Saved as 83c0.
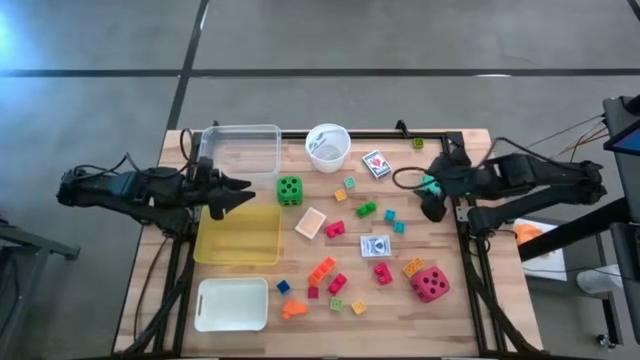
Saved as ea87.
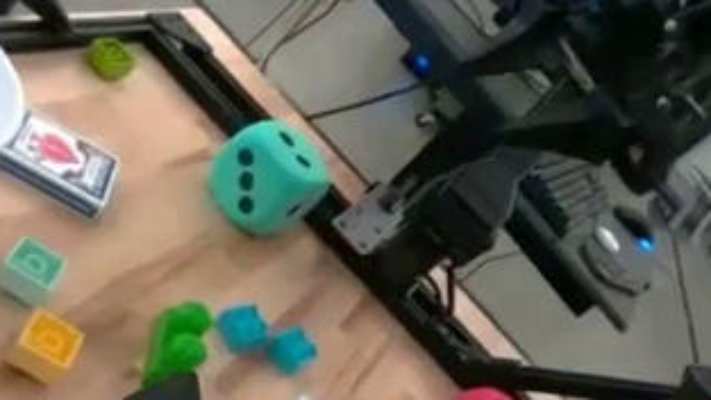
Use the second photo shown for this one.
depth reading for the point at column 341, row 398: 0.62 meters
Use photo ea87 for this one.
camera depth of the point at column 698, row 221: 5.08 meters
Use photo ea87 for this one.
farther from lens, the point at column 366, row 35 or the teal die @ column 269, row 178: the point at column 366, row 35
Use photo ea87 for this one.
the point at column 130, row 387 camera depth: 0.48 meters
